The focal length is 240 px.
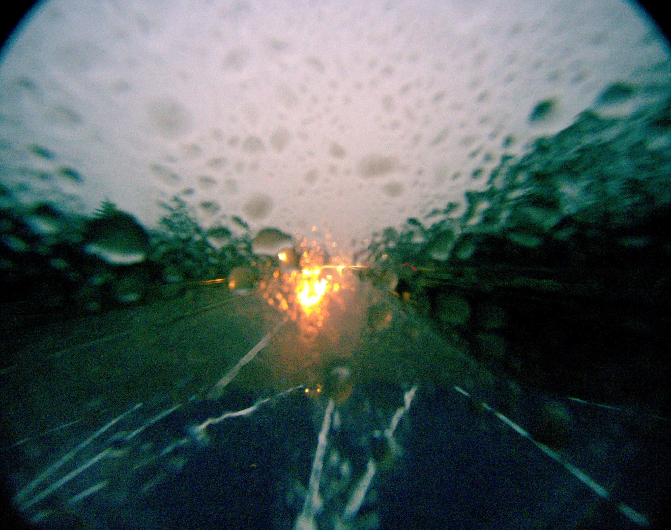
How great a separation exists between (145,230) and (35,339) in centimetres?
5774

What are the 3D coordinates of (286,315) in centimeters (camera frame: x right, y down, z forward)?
(-172, 164, 803)

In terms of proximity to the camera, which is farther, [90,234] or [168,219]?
[168,219]

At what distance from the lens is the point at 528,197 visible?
115 ft

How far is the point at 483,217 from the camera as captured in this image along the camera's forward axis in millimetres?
51457

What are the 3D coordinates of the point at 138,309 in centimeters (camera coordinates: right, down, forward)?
(-878, 188, 1046)

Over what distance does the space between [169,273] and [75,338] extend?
113 ft

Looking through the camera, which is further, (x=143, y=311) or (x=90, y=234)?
(x=90, y=234)

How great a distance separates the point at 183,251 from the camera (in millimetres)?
36962

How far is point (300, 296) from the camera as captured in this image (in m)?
13.2

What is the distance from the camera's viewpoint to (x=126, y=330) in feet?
22.3

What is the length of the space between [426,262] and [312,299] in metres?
71.6

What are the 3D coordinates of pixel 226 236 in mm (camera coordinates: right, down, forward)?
(-28042, -7827, 60047)

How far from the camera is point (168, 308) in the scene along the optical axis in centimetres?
1068

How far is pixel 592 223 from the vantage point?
3407 centimetres

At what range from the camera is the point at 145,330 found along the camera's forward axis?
676 centimetres

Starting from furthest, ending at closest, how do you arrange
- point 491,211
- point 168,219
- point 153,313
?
point 168,219 > point 491,211 > point 153,313

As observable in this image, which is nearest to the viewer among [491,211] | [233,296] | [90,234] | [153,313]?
[153,313]

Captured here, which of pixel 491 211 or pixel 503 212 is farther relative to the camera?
pixel 491 211

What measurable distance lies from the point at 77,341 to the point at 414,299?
34.3 ft

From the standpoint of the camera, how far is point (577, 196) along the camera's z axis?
35.5m

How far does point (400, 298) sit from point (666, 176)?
29.6 metres

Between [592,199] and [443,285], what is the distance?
142 ft
